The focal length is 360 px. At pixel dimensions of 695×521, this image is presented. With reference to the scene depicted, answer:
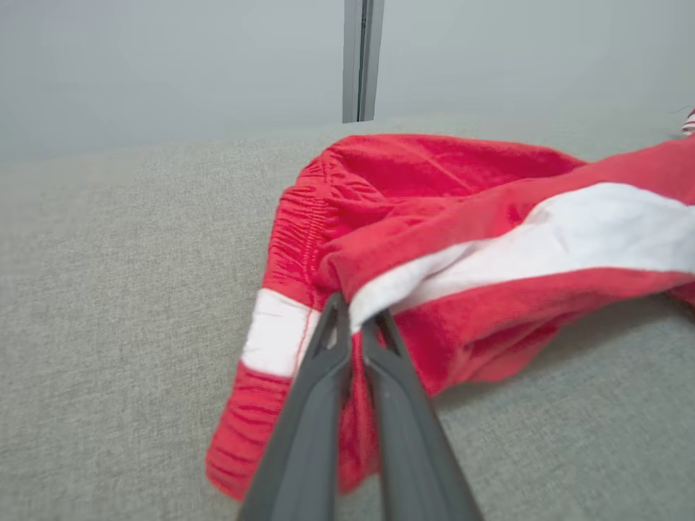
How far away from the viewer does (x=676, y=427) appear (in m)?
0.132

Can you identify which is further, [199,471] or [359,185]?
[359,185]

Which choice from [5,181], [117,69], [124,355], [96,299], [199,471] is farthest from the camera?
[117,69]

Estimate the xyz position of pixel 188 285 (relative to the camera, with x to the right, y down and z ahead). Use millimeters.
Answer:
(-78, 12, 179)

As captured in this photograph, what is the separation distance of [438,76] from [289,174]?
0.549 m

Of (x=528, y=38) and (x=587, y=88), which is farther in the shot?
(x=587, y=88)

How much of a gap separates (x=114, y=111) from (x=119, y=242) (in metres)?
0.455

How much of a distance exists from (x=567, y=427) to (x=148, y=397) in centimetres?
16.3

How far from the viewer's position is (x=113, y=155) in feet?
0.986

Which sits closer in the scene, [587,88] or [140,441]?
[140,441]

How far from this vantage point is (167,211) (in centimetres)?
22.8

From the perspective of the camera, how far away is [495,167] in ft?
0.667

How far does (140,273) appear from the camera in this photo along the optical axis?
0.185 m

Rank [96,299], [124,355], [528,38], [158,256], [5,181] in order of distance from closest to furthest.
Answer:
[124,355], [96,299], [158,256], [5,181], [528,38]

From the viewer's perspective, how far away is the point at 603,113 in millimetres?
434

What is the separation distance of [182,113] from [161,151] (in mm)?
326

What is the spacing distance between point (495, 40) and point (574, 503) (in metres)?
0.775

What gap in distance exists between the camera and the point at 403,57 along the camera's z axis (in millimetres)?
638

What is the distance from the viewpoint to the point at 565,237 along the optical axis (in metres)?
0.111

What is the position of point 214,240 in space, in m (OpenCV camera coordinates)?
(-0.075, -0.011, 0.205)

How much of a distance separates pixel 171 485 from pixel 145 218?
16.2 cm

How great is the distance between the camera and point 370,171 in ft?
0.610

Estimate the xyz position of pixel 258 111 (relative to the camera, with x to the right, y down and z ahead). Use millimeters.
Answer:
(-149, -251, 613)
